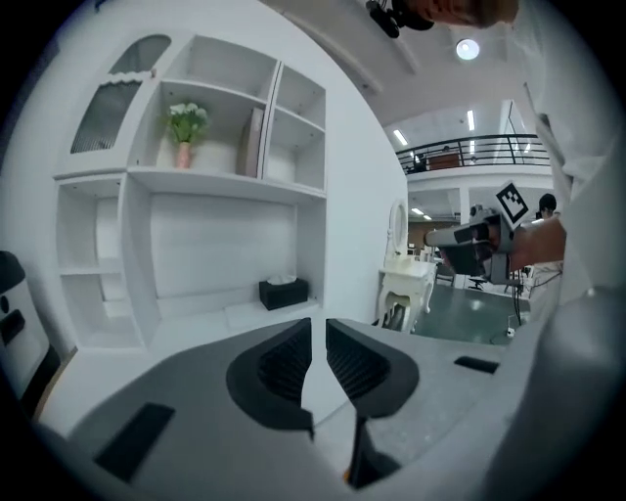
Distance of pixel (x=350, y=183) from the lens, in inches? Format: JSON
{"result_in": 41.3}

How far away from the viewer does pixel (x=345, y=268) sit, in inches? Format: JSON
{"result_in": 43.3}

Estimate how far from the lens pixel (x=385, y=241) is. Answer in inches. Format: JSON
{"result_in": 60.2}

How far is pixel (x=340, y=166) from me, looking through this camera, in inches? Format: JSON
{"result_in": 38.1}

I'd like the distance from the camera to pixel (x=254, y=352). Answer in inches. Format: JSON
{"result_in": 2.4}

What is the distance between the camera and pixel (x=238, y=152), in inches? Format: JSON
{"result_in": 21.5}

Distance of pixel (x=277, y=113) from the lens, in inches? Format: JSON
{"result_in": 17.6}

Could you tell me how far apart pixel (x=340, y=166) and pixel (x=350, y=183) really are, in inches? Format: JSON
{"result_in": 5.9}

